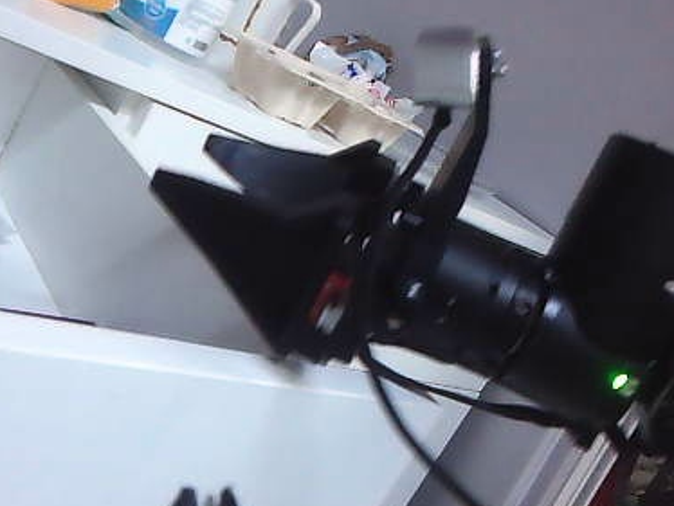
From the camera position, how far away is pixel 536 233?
96.5 centimetres

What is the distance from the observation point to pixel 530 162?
1059 mm

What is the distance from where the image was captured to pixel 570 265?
32.4cm

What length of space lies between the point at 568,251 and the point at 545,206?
28.91 inches

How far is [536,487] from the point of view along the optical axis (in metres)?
1.01

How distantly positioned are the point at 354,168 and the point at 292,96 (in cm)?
31.4

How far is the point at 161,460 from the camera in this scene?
277 millimetres

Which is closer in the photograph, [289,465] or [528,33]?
[289,465]

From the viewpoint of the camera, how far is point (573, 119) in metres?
1.03

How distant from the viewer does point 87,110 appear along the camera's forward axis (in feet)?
1.84

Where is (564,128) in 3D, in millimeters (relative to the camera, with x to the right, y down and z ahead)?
(285, -156, 1036)

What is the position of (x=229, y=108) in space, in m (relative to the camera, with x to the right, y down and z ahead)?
(-0.081, -0.110, 0.612)

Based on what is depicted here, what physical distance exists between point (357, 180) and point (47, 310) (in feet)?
1.10

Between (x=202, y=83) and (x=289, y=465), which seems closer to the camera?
(x=289, y=465)

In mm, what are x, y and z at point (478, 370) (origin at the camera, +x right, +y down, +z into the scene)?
(55, 46, 330)

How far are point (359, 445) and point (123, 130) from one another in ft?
1.04

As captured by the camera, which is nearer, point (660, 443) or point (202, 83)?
point (660, 443)

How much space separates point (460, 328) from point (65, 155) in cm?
37.0

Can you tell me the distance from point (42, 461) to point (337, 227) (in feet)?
0.40

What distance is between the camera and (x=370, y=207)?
0.988ft

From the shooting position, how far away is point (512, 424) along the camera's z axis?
1.03 m

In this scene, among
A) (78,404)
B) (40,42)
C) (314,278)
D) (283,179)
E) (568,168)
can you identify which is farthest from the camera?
(568,168)

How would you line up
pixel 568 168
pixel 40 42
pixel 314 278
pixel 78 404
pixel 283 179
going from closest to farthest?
1. pixel 78 404
2. pixel 314 278
3. pixel 283 179
4. pixel 40 42
5. pixel 568 168
